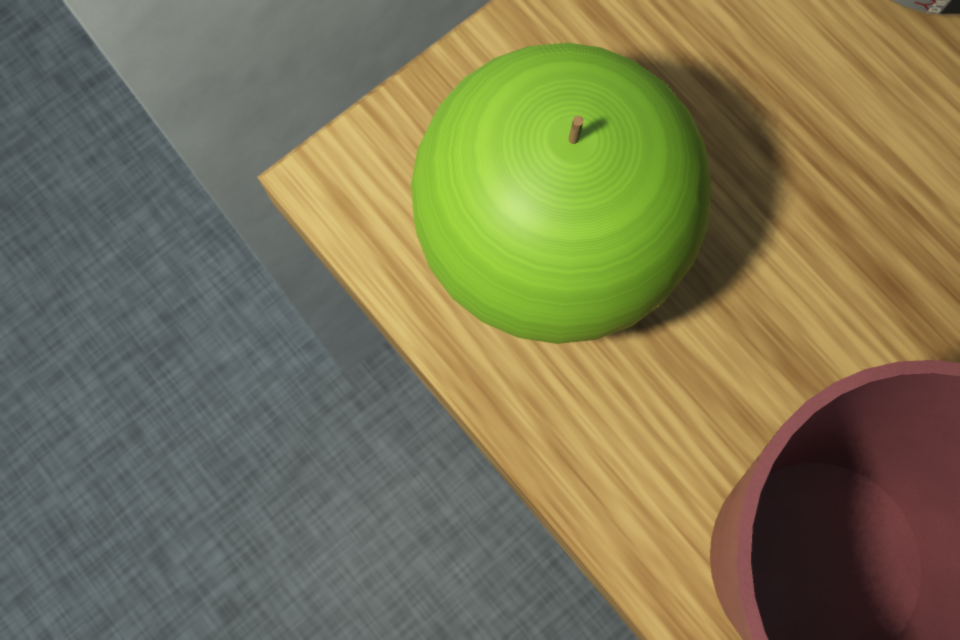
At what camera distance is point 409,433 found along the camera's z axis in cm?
110.2

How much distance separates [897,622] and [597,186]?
15.5 centimetres

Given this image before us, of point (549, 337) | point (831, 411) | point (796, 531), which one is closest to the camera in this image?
point (831, 411)

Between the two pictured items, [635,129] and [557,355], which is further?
[557,355]

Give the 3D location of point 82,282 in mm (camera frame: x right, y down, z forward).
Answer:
(-476, -45, 1140)

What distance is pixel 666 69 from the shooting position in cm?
31.3

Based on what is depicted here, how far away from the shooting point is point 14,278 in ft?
3.74

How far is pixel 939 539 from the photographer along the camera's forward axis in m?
0.27

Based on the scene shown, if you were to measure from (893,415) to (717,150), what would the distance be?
0.354ft

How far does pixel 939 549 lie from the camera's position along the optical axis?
26.5cm

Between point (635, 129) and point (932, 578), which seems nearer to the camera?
point (635, 129)

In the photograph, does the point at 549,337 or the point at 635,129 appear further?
the point at 549,337

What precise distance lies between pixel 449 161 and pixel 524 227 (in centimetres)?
2.7

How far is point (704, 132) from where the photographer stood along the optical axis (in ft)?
1.01

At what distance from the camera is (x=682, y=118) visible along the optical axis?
0.790 feet

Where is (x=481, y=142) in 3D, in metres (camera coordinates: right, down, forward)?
(0.000, -0.043, 0.231)

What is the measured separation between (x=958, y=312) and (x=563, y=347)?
0.12 m

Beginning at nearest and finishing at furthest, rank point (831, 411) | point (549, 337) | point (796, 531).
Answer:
point (831, 411), point (549, 337), point (796, 531)

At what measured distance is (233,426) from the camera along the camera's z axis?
3.616ft

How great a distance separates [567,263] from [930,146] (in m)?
0.15

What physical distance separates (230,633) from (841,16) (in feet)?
3.10

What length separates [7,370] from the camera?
1.11 meters

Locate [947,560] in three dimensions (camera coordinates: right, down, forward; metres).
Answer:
(0.129, 0.066, 0.262)
